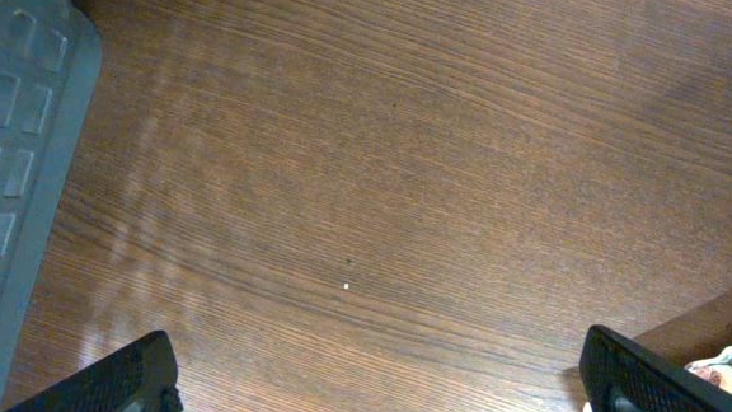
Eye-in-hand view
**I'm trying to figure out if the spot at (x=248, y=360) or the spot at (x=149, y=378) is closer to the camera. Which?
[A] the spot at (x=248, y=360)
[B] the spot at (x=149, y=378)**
[B]

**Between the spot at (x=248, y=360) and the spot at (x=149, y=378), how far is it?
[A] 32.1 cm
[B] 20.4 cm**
[B]

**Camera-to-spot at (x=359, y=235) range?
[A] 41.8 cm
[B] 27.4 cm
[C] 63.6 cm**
[B]

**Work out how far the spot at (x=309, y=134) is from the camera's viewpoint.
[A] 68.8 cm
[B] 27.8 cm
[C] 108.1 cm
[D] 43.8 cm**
[B]

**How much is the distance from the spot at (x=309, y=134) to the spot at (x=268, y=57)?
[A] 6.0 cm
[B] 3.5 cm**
[A]

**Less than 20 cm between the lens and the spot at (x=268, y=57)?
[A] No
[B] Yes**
[A]

